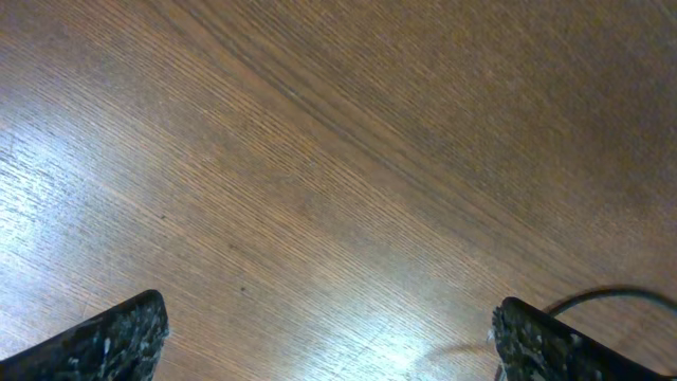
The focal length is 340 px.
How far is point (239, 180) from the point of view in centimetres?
20.6

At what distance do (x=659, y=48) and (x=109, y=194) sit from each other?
1.100 feet

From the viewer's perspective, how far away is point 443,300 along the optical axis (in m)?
0.24

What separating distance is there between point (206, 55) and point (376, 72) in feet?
0.31

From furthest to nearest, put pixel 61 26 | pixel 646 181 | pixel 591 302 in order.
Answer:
pixel 591 302 → pixel 646 181 → pixel 61 26

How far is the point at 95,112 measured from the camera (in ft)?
0.63

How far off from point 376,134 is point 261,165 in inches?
2.76

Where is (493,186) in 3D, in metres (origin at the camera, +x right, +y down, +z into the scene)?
(0.097, -0.003, 0.216)

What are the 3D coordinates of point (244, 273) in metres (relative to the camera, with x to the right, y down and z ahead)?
(-0.061, 0.053, 0.223)

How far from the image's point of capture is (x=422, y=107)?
0.657 feet

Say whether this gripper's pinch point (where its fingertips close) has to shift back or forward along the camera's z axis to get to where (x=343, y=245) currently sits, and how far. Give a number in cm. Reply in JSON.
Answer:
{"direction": "forward", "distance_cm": 12.5}

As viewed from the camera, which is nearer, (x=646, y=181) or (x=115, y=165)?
(x=115, y=165)

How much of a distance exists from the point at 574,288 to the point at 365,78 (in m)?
0.20

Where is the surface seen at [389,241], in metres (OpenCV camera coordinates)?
(0.033, 0.033, 0.222)

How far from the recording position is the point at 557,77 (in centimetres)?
20.0

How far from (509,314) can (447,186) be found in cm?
13.0

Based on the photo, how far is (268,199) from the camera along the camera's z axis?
0.21m

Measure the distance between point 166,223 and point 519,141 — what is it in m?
0.22

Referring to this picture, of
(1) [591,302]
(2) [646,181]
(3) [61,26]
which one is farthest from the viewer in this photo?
(1) [591,302]

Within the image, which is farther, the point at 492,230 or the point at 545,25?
the point at 492,230

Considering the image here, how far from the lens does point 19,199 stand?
0.661 feet

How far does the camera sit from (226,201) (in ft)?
0.69

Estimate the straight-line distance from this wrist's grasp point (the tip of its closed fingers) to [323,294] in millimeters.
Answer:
139

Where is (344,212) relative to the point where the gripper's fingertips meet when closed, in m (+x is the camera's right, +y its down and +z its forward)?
(0.004, -0.021, 0.120)

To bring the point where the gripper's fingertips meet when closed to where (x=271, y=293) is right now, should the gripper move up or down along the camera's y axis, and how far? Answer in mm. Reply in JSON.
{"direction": "down", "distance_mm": 34}

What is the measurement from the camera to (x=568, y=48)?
0.20m
